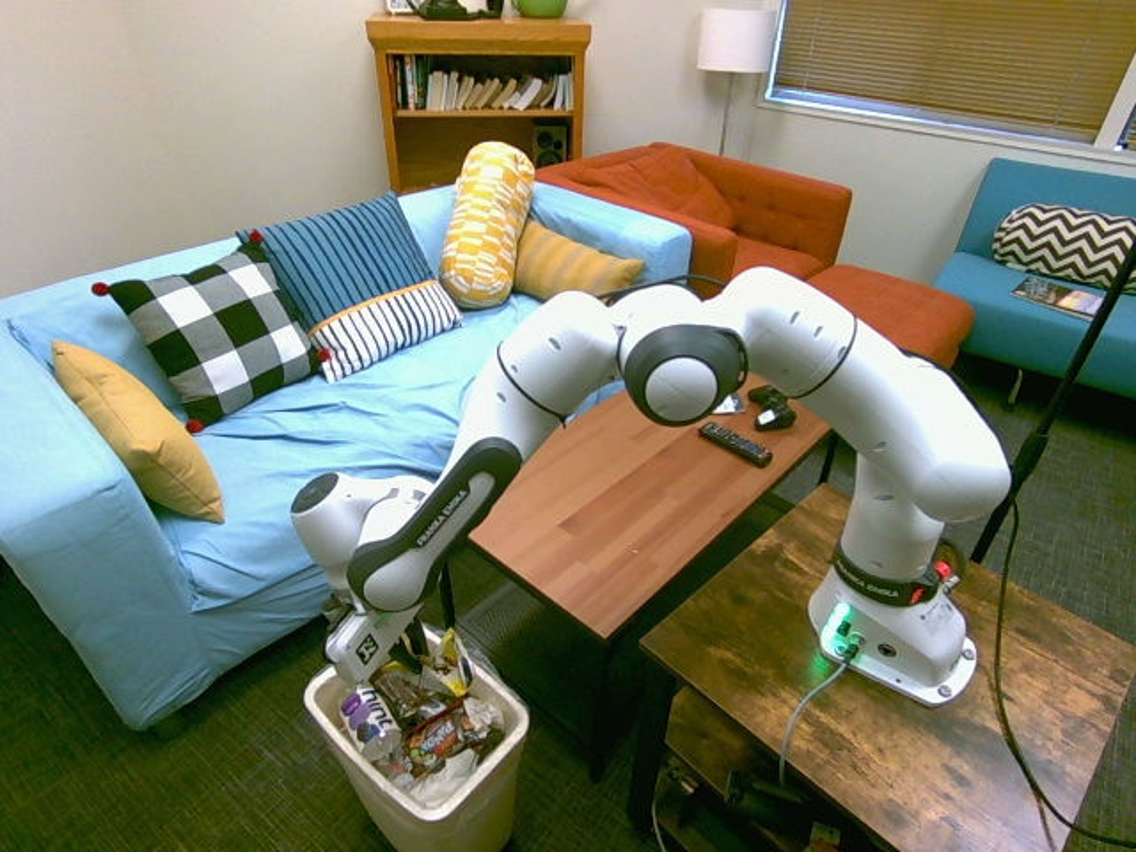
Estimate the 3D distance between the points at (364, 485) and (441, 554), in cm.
15.1
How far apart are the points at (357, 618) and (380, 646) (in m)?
0.056
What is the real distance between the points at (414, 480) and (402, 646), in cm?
26.3
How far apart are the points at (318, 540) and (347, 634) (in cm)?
13.7
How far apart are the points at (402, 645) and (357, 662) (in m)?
0.088
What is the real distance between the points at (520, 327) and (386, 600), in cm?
33.7
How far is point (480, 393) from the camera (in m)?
0.765
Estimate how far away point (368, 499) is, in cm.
84.8
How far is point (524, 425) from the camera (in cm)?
75.5
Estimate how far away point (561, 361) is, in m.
0.731
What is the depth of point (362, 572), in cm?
77.2
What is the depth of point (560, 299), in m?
0.738
